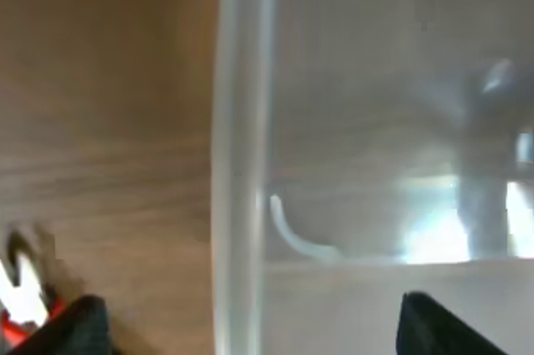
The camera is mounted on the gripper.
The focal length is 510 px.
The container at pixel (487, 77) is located 13.3 cm from the end effector's fingertips.
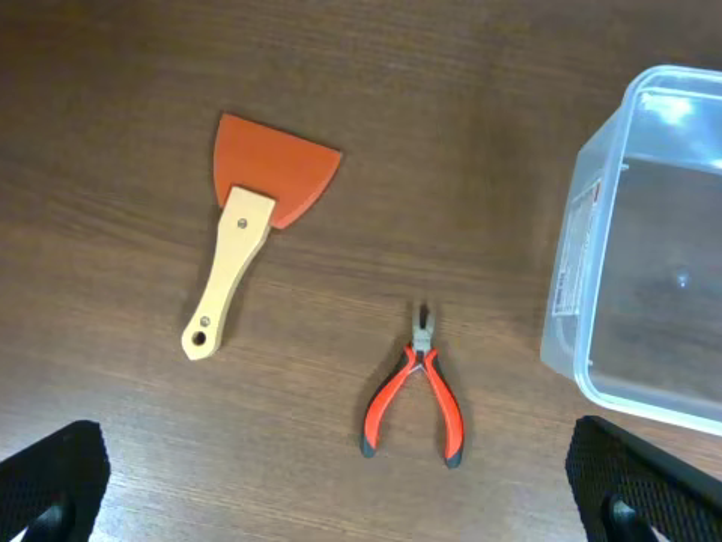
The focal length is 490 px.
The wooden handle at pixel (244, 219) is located 28.2 cm from the end effector's fingertips.
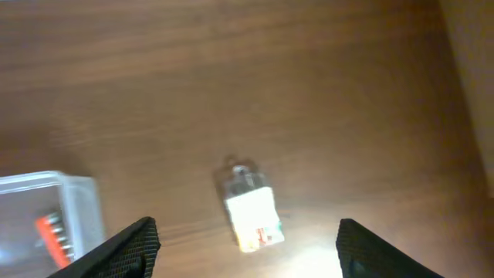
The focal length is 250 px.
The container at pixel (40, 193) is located 40.3 cm from the end effector's fingertips.
